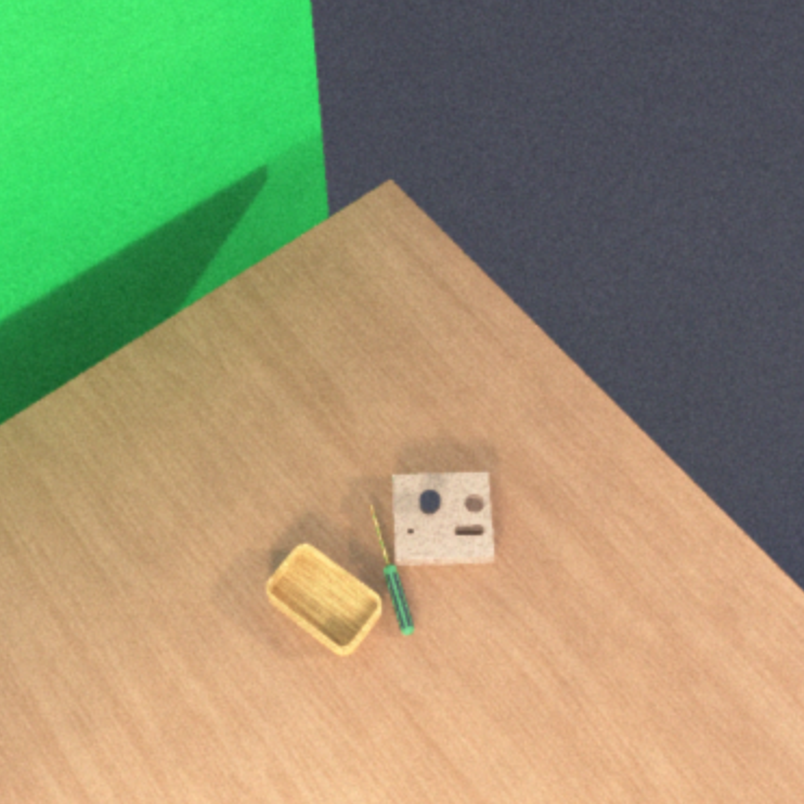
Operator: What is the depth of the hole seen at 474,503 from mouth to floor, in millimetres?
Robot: 11
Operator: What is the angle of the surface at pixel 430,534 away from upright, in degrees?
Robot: 90
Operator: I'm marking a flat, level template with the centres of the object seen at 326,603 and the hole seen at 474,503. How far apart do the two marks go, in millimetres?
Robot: 167
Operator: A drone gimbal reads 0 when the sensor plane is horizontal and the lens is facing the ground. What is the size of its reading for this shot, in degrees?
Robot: 26
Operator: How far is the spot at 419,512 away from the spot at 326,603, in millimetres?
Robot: 120
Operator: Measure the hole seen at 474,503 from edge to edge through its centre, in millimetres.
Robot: 20
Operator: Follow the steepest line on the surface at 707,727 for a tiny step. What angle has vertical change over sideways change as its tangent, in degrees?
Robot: 0
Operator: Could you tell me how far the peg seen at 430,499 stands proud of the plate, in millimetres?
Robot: 12
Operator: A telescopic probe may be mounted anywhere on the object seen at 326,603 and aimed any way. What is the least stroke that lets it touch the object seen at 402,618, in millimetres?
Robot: 10
